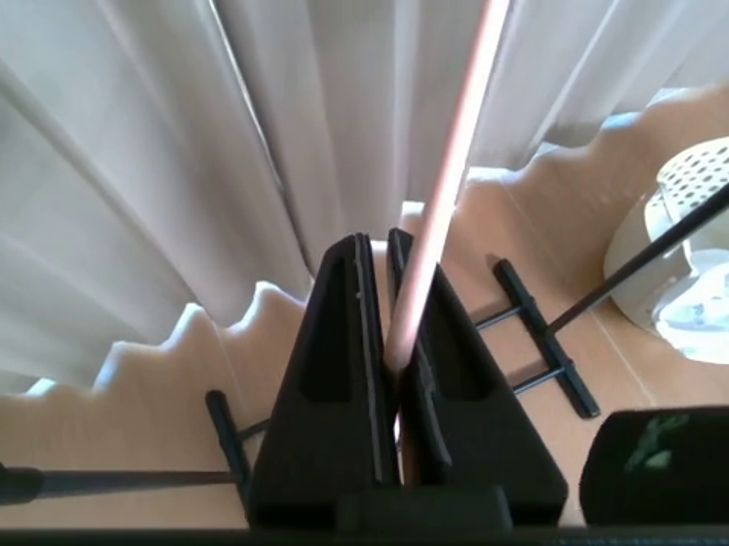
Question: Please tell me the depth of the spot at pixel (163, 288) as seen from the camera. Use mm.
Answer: 967 mm

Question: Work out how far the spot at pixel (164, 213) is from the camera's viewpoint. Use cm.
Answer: 76.0 cm

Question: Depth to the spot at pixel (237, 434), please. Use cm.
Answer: 107.2 cm

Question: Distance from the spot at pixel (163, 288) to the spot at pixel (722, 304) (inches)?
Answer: 39.5 in

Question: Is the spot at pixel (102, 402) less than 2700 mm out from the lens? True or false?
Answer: true

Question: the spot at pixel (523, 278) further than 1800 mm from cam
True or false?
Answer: false

